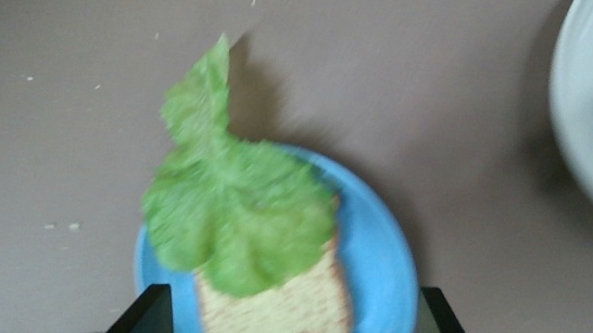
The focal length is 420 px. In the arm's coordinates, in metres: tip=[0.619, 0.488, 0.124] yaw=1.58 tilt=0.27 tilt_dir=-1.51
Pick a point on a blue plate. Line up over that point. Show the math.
Blue plate: at (374, 251)
Going straight down, the gripper lands at: (354, 214)
Offset right in the image ≈ 0.012 m
Offset up in the image ≈ -0.024 m
Image right, in the arm's axes = (cos(yaw), sin(yaw)) = (cos(1.58), sin(1.58)) = (-0.009, 1.000)
Image up, in the arm's axes = (-sin(yaw), cos(yaw)) = (-1.000, -0.009)
Move = offset right × image right + offset up × image up = 0.012 × (-0.009, 1.000) + (-0.024) × (-1.000, -0.009) = (0.024, 0.012) m
New position = tip + move = (0.619, 0.488) + (0.024, 0.012) = (0.643, 0.500) m
Length of the move = √(0.024² + 0.012²) = 0.027 m
Already lined up (within 0.02 m)? 0.027 ≥ 0.02, so no
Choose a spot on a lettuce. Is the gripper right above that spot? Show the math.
Lettuce: at (241, 212)
Going straight down, the gripper lands at: (354, 214)
Offset right in the image ≈ -0.068 m
Offset up in the image ≈ 0.005 m
Image right, in the arm's axes = (cos(yaw), sin(yaw)) = (cos(1.58), sin(1.58)) = (-0.009, 1.000)
Image up, in the arm's axes = (-sin(yaw), cos(yaw)) = (-1.000, -0.009)
Move = offset right × image right + offset up × image up = -0.068 × (-0.009, 1.000) + 0.005 × (-1.000, -0.009) = (-0.004, -0.068) m
New position = tip + move = (0.619, 0.488) + (-0.004, -0.068) = (0.615, 0.420) m
Length of the move = √((-0.004)² + (-0.068)²) = 0.068 m
Lined up (within 0.02 m)? 0.068 ≥ 0.02, so no
